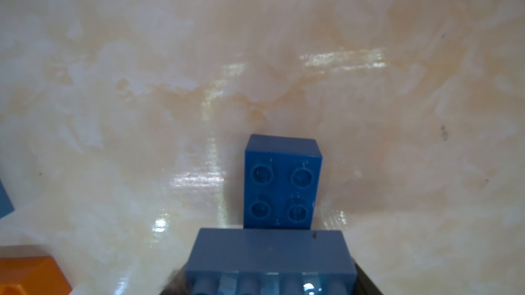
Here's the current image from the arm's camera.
TCP correction for the orange brick located at <31, 285>: 14.5 cm left; 3.6 cm down
Own-frame vertical end effector shift toward the blue brick located at <283, 161>: up
the blue brick located at <283, 161> forward distance from tips along the gripper's axis: 0.8 cm
L/R offset from the jaws to the blue brick located at <283, 161>: 0.6 cm right
fingertips to the orange brick located at <31, 285> along approach axis: 1.6 cm
